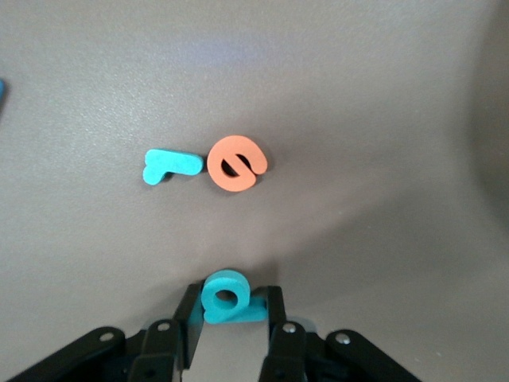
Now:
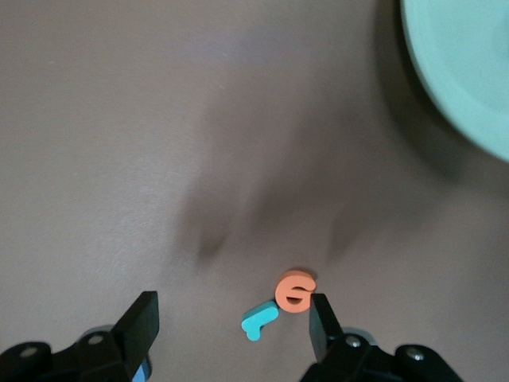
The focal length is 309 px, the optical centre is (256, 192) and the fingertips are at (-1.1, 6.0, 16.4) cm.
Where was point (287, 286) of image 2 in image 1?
[231, 148]
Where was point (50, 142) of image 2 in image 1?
out of view
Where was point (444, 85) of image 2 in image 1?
out of view
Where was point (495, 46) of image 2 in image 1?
out of view
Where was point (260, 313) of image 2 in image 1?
[177, 155]
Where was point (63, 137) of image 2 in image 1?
out of view
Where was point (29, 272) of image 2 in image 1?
out of view
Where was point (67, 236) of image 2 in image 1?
out of view
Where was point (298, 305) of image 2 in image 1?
[230, 180]
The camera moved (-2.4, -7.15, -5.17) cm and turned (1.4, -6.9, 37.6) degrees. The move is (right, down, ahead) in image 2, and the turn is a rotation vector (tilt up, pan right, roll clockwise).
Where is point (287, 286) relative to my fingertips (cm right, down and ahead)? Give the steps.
Same point in image 1: (231, 148)
Lens distortion: small
Without the rotation = (231, 148) rotated by (-1.4, 6.9, -37.6) degrees = (247, 168)
Shift in y = 168 − 286 = -118 px
Pixels from centre = 168 − 192 = -24 px
Depth = (focal length × move down − pixels from centre × move ahead) / shift = (309 × (-7.15) − (-24) × (-5.17)) / (-118) = (-2209.35 − 124.08) / (-118) = -2333.43 / (-118) = 19.8 cm
Right of the camera = (x − centre x) × depth / focal length = (287 − 256) × 19.8 / 309 = 2.0 cm
Down from the camera = (y − centre y) × depth / focal length = (286 − 192) × 19.8 / 309 = 6.0 cm
From the fingertips = (right, down, depth) − fingertips = (2.0, 6.0, 19.8) − (-1.1, 6.0, 16.4) = (3.1, 0.0, 3.4) cm
Would closing now pinch that exact spot? no
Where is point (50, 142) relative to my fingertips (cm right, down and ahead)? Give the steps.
Same point in image 1: out of view, so can't triangulate
Depth by eye ≈ 18.5 cm
Right of the camera ≈ -12.5 cm
Down from the camera ≈ -3.0 cm
From the fingertips = (right, down, depth) − fingertips = (-12.5, -3.0, 18.5) − (-1.1, 6.0, 16.4) = (-11.4, -9.0, 2.1) cm
Would closing now pinch that exact spot? no
